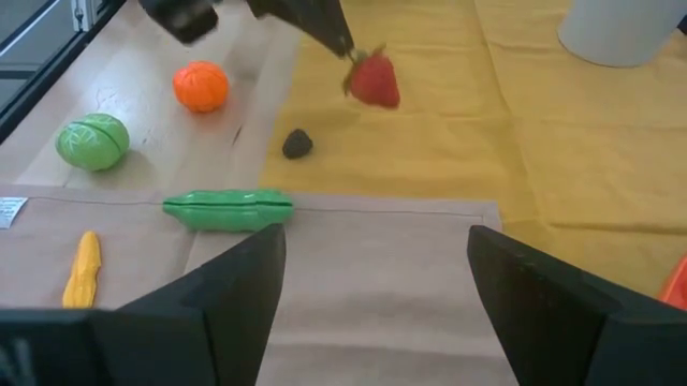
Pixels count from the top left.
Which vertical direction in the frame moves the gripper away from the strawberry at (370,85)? down
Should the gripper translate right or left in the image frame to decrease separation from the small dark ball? left
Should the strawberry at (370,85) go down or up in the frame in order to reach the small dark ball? down
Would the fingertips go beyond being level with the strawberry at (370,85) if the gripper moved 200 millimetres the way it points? yes
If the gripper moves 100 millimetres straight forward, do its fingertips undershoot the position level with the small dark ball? yes
